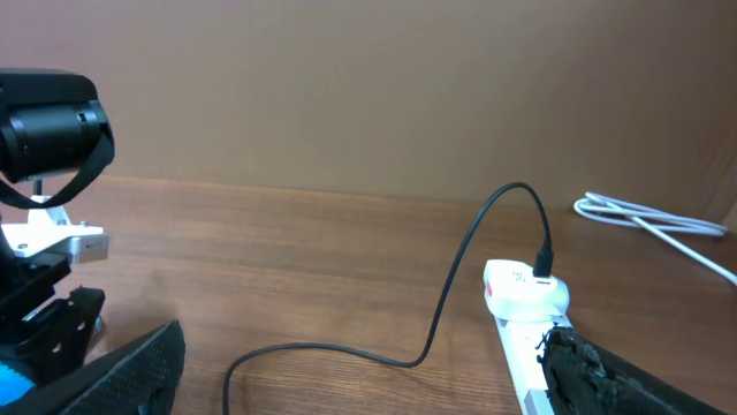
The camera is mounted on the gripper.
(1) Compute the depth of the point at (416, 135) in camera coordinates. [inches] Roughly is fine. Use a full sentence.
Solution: The camera is separated from the point at (416, 135) by 23in.
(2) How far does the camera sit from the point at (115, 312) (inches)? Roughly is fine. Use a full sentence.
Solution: From the lens, the point at (115, 312) is about 14in away.
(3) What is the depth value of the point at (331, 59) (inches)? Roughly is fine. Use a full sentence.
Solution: The distance from the camera to the point at (331, 59) is 22in.
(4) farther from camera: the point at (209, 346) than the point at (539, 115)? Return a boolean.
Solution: False
